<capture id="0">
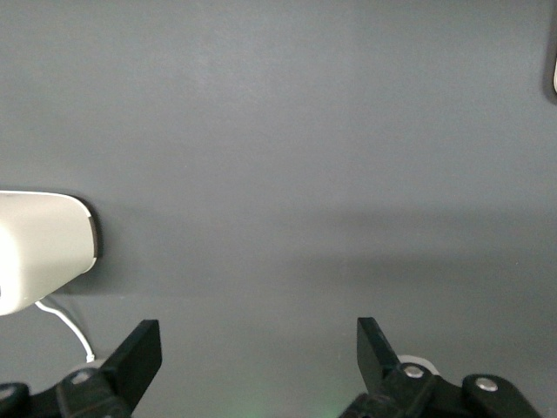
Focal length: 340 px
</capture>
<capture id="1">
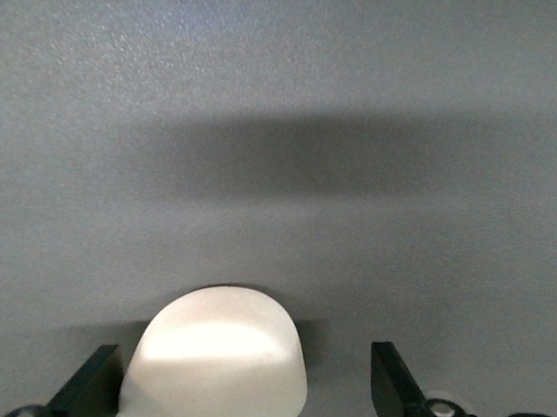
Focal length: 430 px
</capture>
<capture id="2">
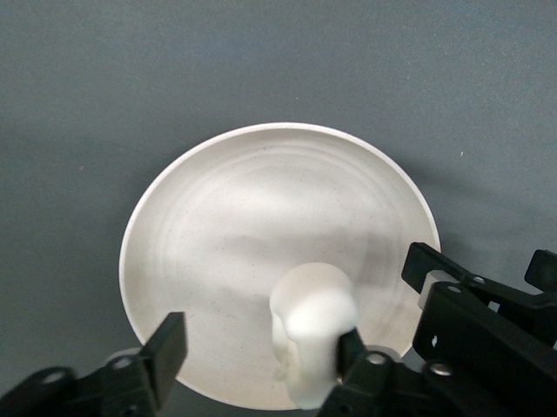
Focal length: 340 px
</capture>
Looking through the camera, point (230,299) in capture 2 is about 23.3 cm away.
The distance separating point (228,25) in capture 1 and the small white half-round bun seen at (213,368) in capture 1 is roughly 11.2 cm.
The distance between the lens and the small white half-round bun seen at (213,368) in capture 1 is 13.5 cm.
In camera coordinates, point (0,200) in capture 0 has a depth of 47.8 cm.
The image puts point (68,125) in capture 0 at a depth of 51.8 cm.
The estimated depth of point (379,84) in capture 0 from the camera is 46.6 cm.
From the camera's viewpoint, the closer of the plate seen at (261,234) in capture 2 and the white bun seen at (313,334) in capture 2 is the white bun.
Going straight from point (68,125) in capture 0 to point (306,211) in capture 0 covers 39.1 cm.
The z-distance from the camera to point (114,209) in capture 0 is 54.6 cm.
